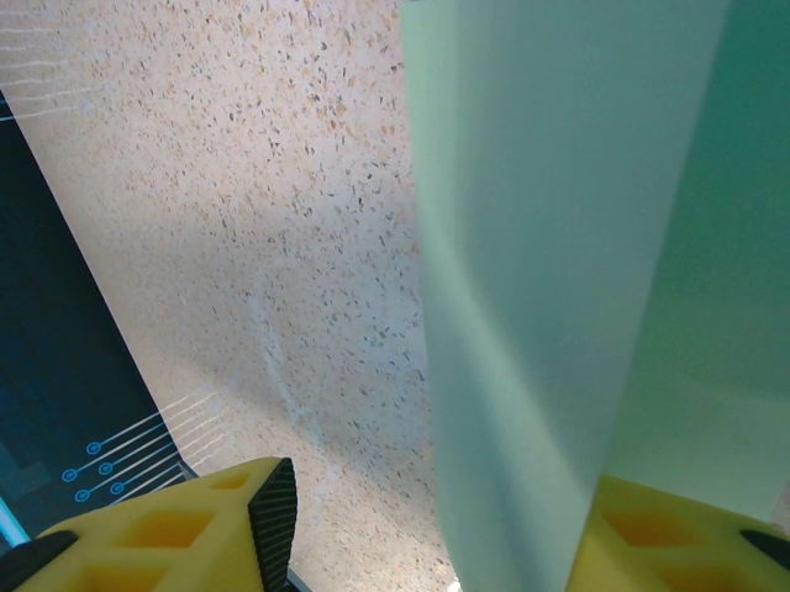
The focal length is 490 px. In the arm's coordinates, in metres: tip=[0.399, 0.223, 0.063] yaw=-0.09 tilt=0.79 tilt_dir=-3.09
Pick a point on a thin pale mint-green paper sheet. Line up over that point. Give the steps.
Thin pale mint-green paper sheet: pixel (552, 110)
Going straight down, the gripper lands at: (549, 353)
Offset right in the image ≈ -0.007 m
Offset up in the image ≈ 0.060 m
Image right, in the arm's axes = (cos(yaw), sin(yaw)) = (cos(-0.09), sin(-0.09)) = (0.996, -0.090)
Image up, in the arm's axes = (-sin(yaw), cos(yaw)) = (0.090, 0.996)
Move = offset right × image right + offset up × image up = -0.007 × (0.996, -0.090) + 0.060 × (0.090, 0.996) = (-0.002, 0.060) m
Goal = tip + move = (0.399, 0.223) + (-0.002, 0.060) = (0.397, 0.283) m
Length of the move = √((-0.002)² + 0.060²) = 0.060 m
Lined up before moving (within 0.02 m)? 0.060 ≥ 0.02, so no
